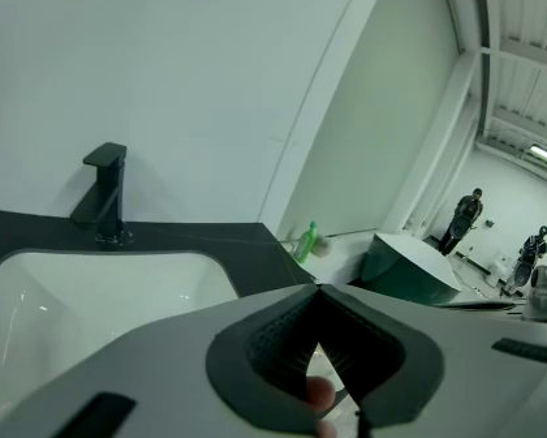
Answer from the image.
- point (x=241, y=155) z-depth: 46 centimetres
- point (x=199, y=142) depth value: 40 centimetres
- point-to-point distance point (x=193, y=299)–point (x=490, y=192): 553 centimetres
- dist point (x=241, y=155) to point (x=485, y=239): 549 centimetres
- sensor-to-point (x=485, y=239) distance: 295 centimetres
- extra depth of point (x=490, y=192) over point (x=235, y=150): 230 centimetres
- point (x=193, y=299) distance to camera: 43 centimetres
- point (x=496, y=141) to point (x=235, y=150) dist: 552 centimetres
